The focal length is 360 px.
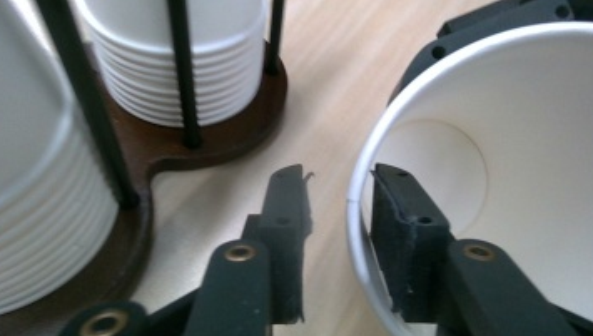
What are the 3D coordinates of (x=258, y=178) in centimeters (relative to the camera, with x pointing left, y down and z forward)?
(1.8, 0.5, 17.6)

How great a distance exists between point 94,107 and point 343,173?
0.12 meters

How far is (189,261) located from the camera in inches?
5.83

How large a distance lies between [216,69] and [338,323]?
0.11 metres

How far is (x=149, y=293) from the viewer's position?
13.9cm

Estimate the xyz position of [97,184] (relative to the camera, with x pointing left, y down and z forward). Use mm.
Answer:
(66, 6, 122)

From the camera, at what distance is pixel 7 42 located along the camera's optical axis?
0.08 meters

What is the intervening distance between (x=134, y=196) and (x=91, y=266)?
29mm

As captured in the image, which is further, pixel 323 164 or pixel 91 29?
pixel 323 164

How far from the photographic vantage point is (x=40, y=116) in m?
0.09

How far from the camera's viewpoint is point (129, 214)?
143 mm

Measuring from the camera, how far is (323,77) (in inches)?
8.80

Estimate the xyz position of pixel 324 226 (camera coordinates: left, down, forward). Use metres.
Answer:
(-0.013, 0.027, 0.167)

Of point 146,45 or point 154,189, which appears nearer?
point 146,45

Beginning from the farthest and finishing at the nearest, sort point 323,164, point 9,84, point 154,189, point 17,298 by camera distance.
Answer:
point 323,164
point 154,189
point 17,298
point 9,84

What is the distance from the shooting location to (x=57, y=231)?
10.9cm

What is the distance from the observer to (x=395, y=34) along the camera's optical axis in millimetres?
263

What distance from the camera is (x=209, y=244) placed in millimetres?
153

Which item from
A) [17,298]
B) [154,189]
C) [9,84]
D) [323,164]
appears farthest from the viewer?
[323,164]

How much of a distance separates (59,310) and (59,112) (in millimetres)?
68

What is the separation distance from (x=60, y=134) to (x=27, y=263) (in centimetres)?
4.0

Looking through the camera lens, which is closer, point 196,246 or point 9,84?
point 9,84
